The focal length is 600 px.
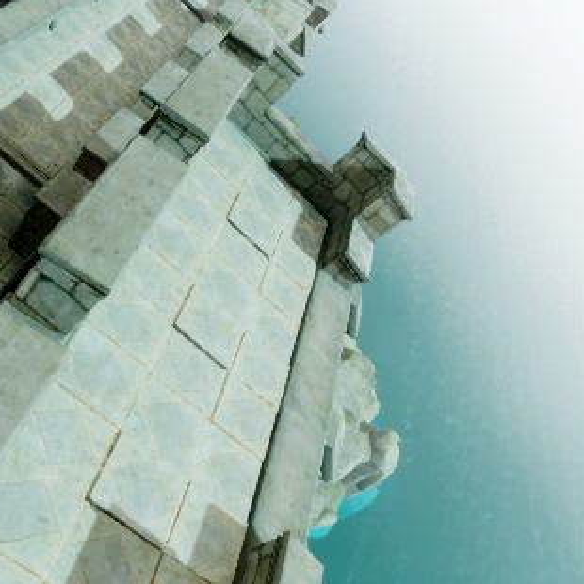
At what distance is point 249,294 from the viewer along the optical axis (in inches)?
337

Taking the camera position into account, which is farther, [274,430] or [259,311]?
[259,311]

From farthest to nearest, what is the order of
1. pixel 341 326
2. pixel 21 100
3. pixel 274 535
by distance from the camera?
pixel 21 100 → pixel 341 326 → pixel 274 535

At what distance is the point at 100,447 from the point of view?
537 centimetres

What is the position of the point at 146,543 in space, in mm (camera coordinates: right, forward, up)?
(-1330, 5149, -2327)

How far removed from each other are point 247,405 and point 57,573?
329 cm

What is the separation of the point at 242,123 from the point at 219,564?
7629mm

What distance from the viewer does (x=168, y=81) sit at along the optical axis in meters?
16.8

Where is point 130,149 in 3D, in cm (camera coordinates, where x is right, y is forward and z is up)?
(-160, 607, 136)

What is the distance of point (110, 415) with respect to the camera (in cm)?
564

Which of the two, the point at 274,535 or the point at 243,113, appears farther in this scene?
the point at 243,113

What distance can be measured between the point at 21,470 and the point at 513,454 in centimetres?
8592

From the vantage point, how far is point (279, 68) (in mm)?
10395

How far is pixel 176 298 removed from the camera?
7.39 meters

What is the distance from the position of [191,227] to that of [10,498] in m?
4.80

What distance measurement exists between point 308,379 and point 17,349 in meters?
5.10

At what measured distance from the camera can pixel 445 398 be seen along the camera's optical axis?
7849 centimetres

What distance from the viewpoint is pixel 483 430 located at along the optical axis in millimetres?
81221

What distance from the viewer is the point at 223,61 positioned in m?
8.62

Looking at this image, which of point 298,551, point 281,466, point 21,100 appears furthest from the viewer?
point 21,100

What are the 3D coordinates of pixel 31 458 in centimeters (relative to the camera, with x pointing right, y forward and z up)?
(-224, 476, -142)

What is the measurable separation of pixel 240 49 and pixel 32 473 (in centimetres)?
716

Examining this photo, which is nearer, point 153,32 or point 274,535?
point 274,535
